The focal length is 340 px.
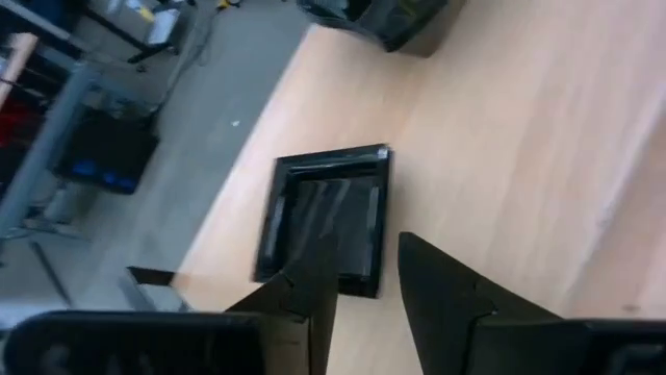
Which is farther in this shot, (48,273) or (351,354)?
(48,273)

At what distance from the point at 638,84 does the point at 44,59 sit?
9.840 feet

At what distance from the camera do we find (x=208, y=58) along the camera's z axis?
2.480 metres

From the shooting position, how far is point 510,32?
0.497 feet

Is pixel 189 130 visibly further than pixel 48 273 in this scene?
No

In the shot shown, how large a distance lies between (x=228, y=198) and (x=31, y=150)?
2.663m

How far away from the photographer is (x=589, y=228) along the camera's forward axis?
113mm

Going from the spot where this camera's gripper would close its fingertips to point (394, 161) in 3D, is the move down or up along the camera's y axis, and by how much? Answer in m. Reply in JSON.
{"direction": "up", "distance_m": 0.033}

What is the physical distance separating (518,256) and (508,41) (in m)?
0.096

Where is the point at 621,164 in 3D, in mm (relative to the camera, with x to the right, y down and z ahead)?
(98, -9, 115)

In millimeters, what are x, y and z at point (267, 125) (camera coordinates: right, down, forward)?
(-45, -42, 221)

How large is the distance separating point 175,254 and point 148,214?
49.4 centimetres

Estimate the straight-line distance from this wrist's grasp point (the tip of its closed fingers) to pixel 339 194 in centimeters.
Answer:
4.7

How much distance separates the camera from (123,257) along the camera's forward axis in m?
2.143

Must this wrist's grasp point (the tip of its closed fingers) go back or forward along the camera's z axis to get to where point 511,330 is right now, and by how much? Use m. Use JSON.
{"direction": "back", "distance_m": 0.059}

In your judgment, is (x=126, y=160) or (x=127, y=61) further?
(x=127, y=61)

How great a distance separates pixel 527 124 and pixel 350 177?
7.6cm

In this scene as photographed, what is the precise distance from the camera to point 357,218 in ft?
0.469

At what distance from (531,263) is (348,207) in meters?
0.072

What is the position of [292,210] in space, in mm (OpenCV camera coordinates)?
(-21, 10, 163)

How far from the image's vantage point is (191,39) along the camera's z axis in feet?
8.860

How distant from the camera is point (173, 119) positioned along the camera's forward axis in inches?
95.93

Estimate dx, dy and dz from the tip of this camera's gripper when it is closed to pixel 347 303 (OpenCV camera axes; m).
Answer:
(-0.005, 0.032, 0.042)

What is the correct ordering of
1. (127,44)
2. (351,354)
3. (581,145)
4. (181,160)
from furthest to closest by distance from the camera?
(127,44) > (181,160) > (351,354) > (581,145)

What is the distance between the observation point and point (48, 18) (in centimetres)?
260.7

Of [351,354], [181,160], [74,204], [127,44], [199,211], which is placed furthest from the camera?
[127,44]

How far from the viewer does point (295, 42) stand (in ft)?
6.388
